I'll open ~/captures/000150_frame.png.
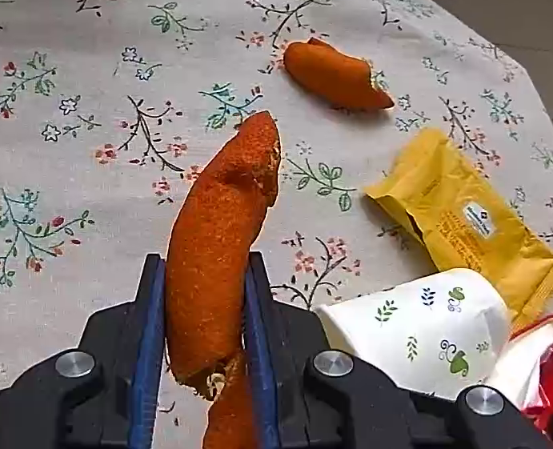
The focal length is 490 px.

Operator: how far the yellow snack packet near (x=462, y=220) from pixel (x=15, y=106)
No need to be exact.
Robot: Close to 25 cm.
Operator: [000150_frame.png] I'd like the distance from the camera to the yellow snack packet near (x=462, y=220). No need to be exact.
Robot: It's about 27 cm away.
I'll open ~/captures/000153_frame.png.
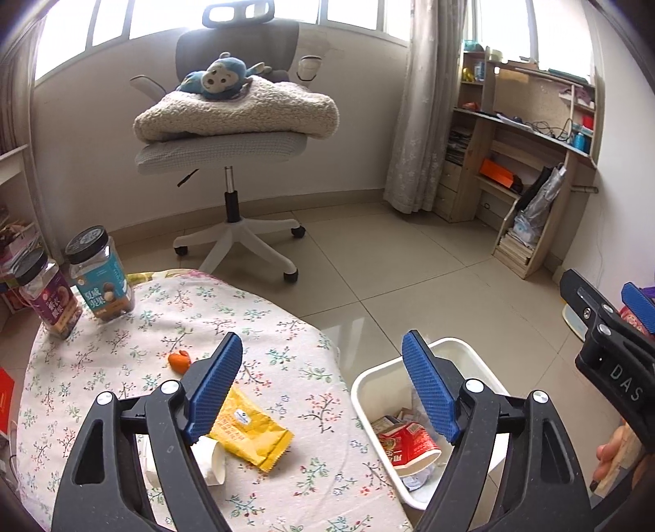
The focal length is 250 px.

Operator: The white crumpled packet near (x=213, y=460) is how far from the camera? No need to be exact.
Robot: It's about 18 cm away.
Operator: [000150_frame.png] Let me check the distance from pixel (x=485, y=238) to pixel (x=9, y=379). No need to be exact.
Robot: Approximately 26 cm.
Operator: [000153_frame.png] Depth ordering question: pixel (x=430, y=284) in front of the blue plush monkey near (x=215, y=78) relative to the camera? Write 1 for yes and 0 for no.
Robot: 0
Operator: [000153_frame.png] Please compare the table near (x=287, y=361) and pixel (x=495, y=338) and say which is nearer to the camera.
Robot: It's the table near (x=287, y=361).
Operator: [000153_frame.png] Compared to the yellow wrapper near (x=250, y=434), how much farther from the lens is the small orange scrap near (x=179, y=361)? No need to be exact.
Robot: The gap is 6 cm.
